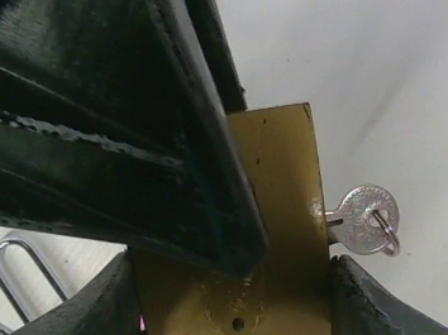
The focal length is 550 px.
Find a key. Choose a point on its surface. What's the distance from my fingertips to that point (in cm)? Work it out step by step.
Where the fingertips would meet: pixel (238, 264), depth: about 15.0 cm
Key: pixel (363, 219), depth: about 14.7 cm
Ahead = object depth - fingertip depth = 14.7 - 15.0 = -0.3 cm
Right of the fingertips: about 3.4 cm
Down from the fingertips: about -1.2 cm
Straight-line distance = sqrt(ahead^2 + right^2 + down^2) = sqrt((-0.3)^2 + 3.4^2 + (-1.2)^2) = 3.6 cm
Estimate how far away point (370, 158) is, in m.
0.245
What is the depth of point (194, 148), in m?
0.107
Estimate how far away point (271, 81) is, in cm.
25.0
